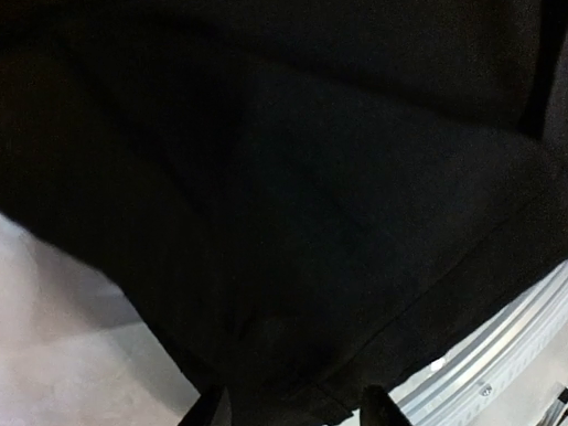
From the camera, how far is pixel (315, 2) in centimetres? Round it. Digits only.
7
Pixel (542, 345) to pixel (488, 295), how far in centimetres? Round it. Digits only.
30
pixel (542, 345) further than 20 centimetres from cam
yes
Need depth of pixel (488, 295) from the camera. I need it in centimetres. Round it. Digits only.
10
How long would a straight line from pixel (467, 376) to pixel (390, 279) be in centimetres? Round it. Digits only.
20
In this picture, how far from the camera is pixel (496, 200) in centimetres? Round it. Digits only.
9
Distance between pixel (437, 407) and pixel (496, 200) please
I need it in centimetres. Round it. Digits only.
21
